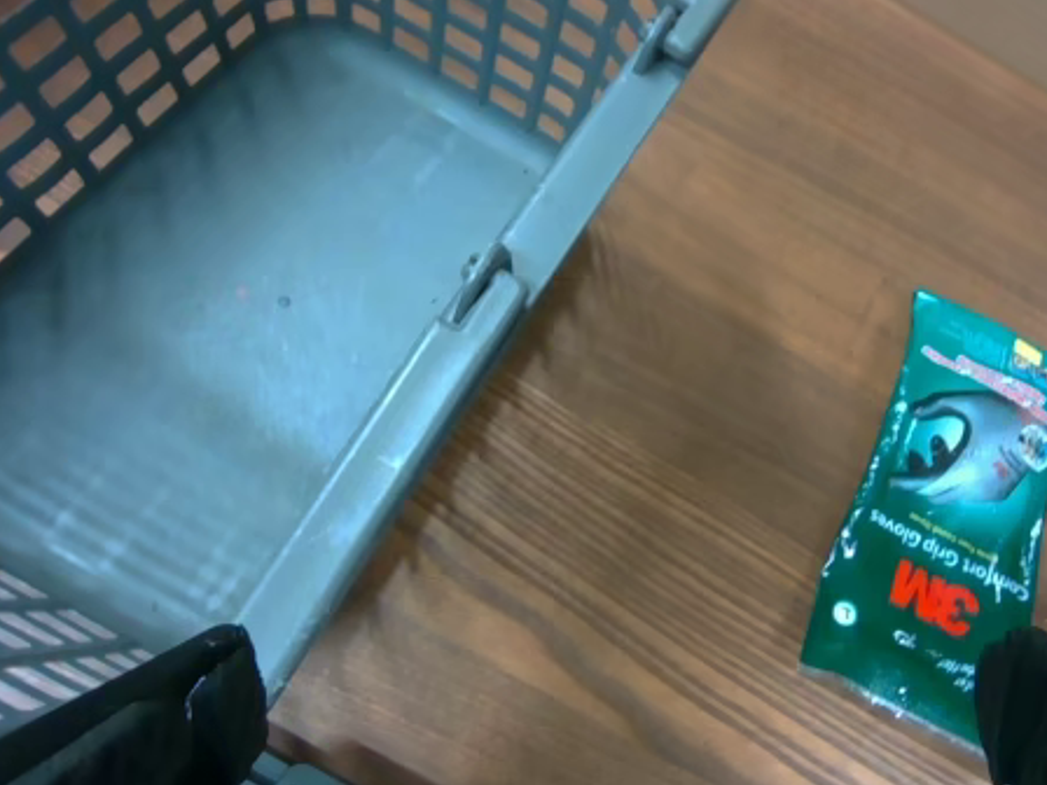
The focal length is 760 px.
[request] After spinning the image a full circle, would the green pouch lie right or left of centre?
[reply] Right.
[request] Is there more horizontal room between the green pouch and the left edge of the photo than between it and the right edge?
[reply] Yes.
